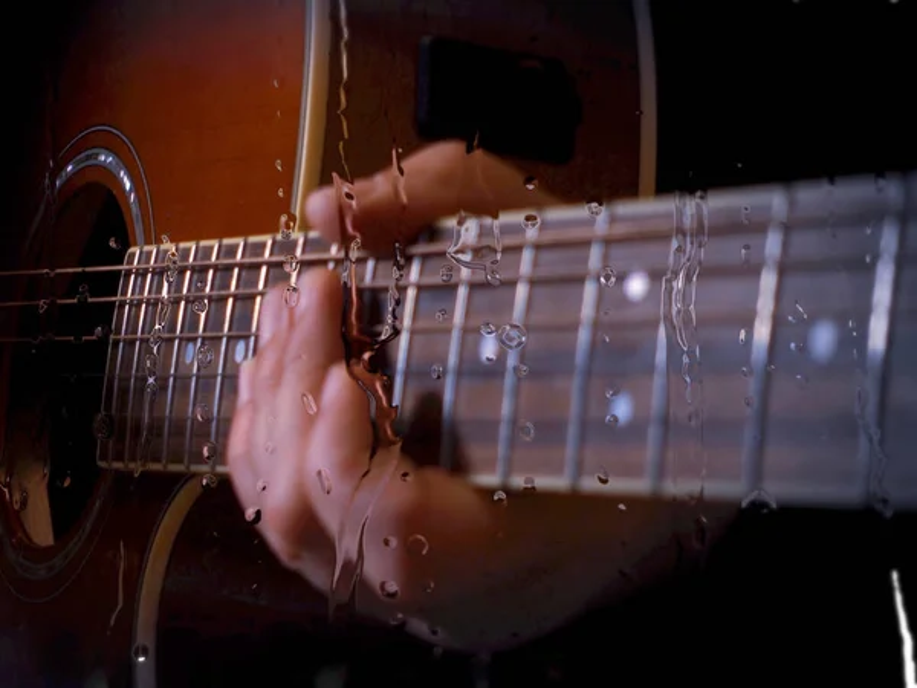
measured depth of the point at (355, 425) (centimetres): 23
spatial distance the point at (326, 236) to the fret wire at (879, 338) (centimetres): 9
estimated depth of the fret wire at (879, 338) (centimetres): 20
3D distance between the point at (679, 346) and the point at (755, 502) (centimetres): 3
